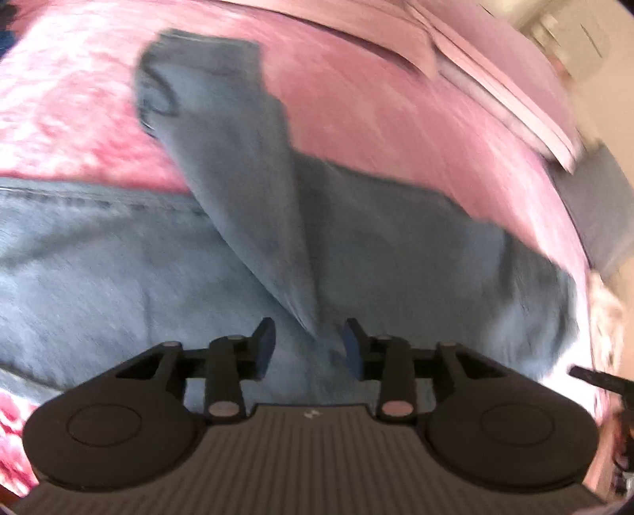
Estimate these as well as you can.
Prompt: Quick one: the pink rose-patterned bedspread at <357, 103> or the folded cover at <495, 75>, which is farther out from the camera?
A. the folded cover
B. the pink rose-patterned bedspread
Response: A.

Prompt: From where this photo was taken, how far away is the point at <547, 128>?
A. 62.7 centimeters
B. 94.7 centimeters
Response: A.

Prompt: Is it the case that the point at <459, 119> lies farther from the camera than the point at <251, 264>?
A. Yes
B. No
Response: A.

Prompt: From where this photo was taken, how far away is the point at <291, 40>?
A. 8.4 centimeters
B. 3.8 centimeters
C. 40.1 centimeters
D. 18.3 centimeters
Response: C.

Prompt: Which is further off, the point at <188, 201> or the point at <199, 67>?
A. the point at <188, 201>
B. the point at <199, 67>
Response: B.

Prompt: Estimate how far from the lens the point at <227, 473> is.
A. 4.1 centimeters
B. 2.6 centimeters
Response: A.

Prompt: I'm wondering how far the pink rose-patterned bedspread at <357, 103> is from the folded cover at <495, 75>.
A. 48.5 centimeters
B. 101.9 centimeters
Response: A.

